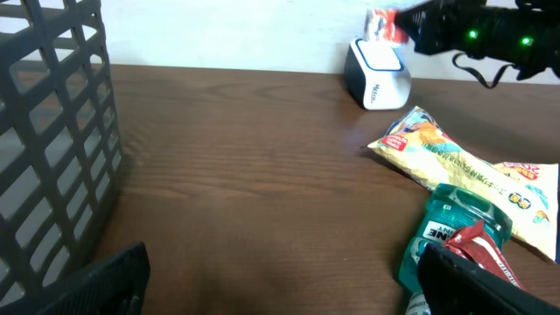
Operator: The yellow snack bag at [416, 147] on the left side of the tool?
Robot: Nope
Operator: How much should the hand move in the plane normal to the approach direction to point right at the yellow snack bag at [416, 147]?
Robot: Right: 16.1 cm, down: 6.5 cm
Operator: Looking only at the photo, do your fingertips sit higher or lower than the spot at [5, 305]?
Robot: Higher
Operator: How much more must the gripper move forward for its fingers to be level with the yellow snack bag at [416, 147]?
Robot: About 23.8 cm
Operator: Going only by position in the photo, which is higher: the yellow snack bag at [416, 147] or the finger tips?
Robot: The yellow snack bag at [416, 147]
